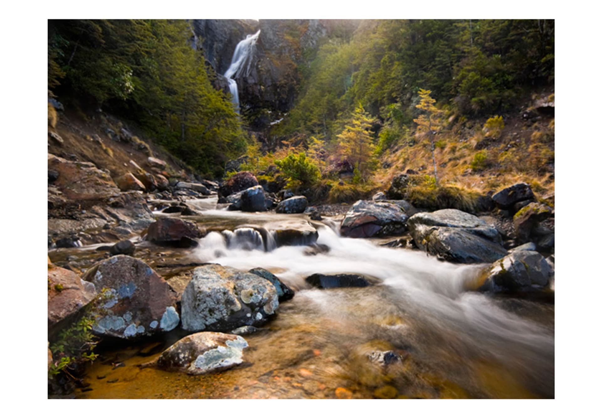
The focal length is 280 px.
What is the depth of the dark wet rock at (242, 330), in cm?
311.3
